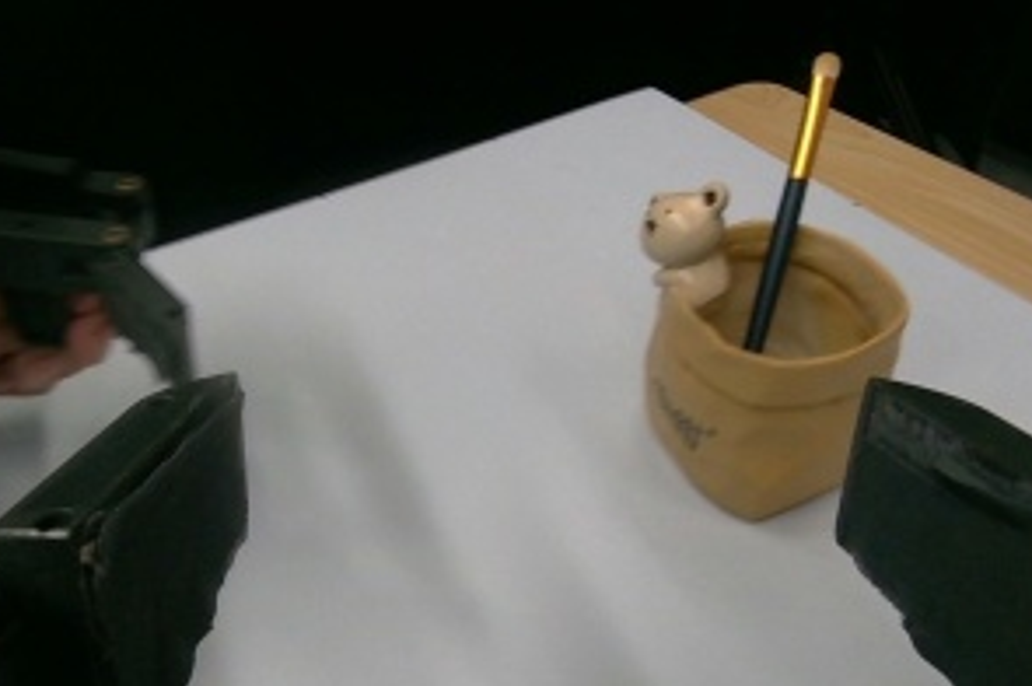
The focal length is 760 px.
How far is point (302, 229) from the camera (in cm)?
47.1
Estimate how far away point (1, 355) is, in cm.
25.3
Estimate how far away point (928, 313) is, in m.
0.332
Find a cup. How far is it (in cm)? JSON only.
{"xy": [753, 411], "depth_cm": 23.4}
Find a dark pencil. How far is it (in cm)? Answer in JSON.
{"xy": [781, 222], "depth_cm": 25.4}
